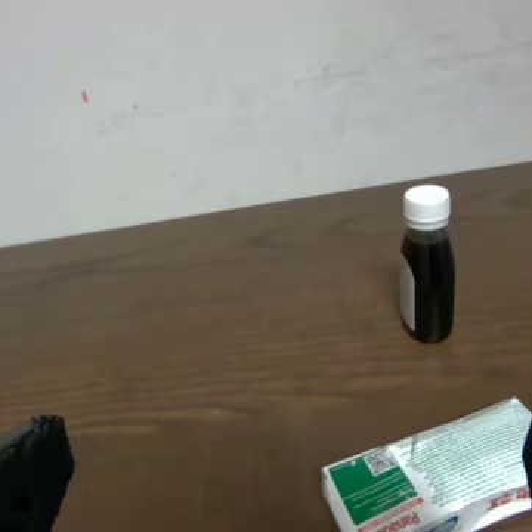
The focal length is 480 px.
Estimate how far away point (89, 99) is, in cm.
54.1
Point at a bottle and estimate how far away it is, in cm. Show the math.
Pixel: (427, 272)
Opposite edges: (401, 263), (452, 263)
Size in the image = 452 − 401 = 51 px
Actual size ≈ 3.5 cm
Depth = focal length × actual size / size in the image = 480 × 3.5 / 51 = 32.9 cm
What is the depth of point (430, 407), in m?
0.309
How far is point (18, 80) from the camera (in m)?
0.527
